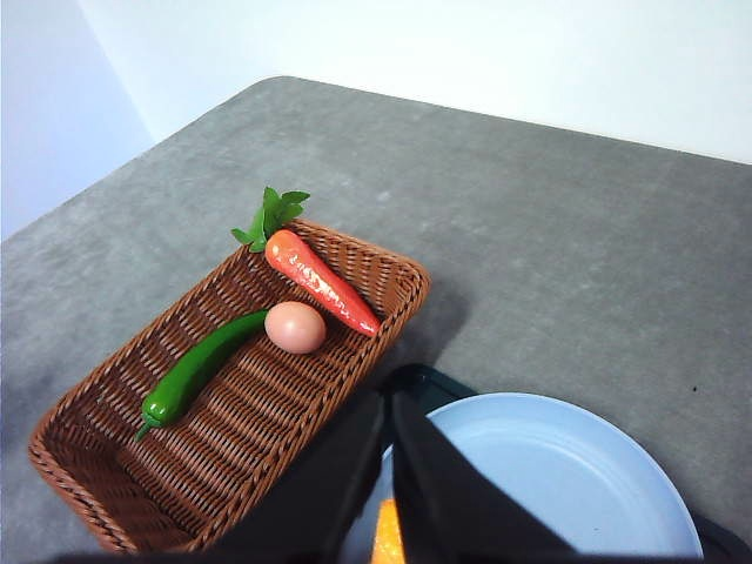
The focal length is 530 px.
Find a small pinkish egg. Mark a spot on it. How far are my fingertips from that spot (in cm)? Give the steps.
Where the fingertips would meet: at (389, 407), depth ≈ 12.3 cm
Small pinkish egg: at (295, 328), depth ≈ 43.8 cm
Ahead = object depth - fingertip depth = 43.8 - 12.3 = 31.5 cm
Right of the fingertips ≈ -7.5 cm
Down from the fingertips ≈ 1.0 cm
Distance = √(ahead² + right² + down²) = √(31.5² + (-7.5)² + 1.0²) = 32.4 cm
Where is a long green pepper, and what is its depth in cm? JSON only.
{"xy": [197, 368], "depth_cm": 44.0}
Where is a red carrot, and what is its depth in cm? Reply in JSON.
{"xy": [320, 281], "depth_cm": 46.6}
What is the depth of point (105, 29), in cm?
122.8
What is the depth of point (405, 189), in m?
0.629
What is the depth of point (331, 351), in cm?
45.7
